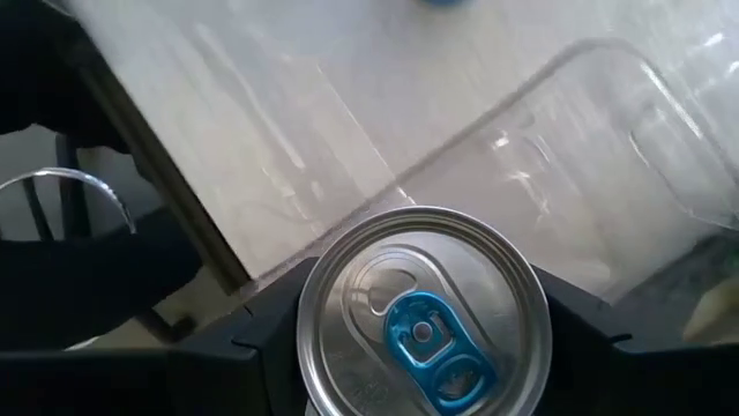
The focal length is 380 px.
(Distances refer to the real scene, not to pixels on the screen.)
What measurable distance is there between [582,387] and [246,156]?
0.887 feet

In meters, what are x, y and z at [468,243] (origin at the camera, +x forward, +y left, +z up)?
(0.089, -0.022, -0.008)

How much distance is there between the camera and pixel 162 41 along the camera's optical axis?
0.290 m

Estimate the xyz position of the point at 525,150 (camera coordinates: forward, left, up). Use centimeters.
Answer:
(29.3, -11.9, 4.6)

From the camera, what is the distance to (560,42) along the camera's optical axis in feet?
0.976

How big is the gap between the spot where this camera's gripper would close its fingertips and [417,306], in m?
0.023

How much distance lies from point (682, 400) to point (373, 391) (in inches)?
2.21

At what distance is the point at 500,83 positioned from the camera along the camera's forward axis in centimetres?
29.5

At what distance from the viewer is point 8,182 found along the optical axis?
967mm

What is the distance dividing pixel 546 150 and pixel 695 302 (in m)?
0.154

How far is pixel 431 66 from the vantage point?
0.965 ft

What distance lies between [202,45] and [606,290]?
0.369 metres

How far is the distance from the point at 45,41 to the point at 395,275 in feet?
1.069

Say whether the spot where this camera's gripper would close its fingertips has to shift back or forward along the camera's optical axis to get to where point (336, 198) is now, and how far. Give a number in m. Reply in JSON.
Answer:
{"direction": "forward", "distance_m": 0.179}

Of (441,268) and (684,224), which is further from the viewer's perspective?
(684,224)

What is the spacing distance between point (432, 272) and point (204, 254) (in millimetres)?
241

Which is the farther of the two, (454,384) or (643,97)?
(643,97)

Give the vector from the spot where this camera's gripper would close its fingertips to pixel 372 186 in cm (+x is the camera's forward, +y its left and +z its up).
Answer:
(18.0, 1.2, 3.6)

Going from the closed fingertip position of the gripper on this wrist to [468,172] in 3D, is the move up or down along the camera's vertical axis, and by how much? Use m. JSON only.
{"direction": "up", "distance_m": 0.047}

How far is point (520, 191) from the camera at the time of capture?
0.291 metres

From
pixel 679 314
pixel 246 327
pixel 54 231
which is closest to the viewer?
pixel 246 327

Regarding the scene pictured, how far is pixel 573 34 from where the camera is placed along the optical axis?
298mm

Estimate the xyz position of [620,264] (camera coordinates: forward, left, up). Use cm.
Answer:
(29.1, -19.2, -4.3)

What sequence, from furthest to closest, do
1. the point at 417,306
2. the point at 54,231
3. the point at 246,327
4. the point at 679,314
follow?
the point at 54,231, the point at 679,314, the point at 417,306, the point at 246,327

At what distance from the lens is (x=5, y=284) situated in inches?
18.17

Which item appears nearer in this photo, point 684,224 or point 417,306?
point 417,306

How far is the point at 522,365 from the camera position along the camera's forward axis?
3.23 inches
